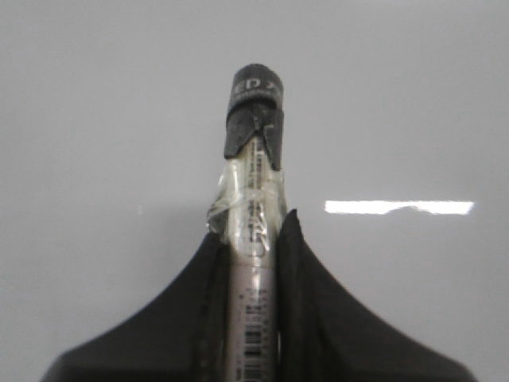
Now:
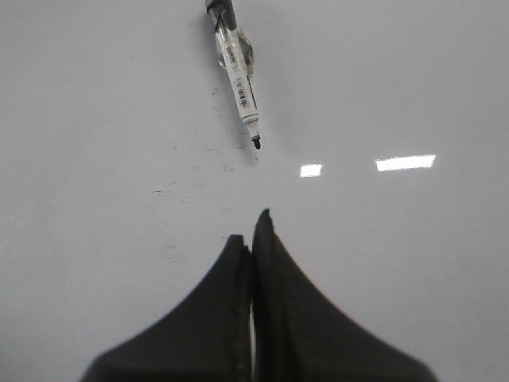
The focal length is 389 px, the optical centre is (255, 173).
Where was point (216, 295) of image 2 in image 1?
on the gripper
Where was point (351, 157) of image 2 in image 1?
out of view
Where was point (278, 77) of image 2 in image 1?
hidden
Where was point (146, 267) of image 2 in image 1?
out of view
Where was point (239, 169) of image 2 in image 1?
out of view
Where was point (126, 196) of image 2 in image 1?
out of view
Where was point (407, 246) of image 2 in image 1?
out of view
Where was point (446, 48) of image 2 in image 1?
out of view
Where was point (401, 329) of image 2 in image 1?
out of view
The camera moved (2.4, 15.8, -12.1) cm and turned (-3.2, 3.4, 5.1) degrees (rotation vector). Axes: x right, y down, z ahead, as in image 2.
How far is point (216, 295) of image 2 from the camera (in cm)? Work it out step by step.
Same point in image 1: it moves with the camera, so can't triangulate
Estimated depth: about 8.1 cm
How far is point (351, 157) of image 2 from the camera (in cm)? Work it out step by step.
Same point in image 1: out of view, so can't triangulate
Estimated depth: about 32.2 cm
